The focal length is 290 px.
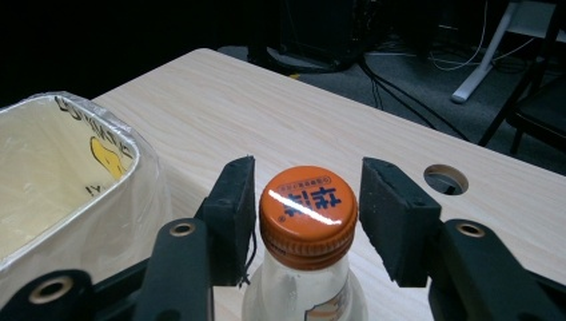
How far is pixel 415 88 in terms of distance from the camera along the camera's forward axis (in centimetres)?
160.2

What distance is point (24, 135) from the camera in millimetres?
251

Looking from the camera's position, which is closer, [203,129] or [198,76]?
[203,129]

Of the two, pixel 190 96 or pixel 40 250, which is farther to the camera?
pixel 190 96

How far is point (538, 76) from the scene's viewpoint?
80.8 cm

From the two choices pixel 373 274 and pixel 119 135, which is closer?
pixel 119 135

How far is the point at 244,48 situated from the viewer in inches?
69.27

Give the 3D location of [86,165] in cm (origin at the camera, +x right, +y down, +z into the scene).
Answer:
(-20.1, 0.5, 29.5)

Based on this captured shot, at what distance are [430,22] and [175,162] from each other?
1.658 meters

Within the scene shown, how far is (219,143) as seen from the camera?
1.344 feet

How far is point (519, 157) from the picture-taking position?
121.8 centimetres

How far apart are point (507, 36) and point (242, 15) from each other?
153.5 centimetres

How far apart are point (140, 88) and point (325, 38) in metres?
1.413

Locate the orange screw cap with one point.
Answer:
(307, 211)

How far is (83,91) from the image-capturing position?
3.666 ft

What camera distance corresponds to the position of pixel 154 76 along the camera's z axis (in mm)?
556

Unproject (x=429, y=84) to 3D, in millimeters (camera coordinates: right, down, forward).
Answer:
(824, -422, 1624)

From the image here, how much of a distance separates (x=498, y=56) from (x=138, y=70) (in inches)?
78.11
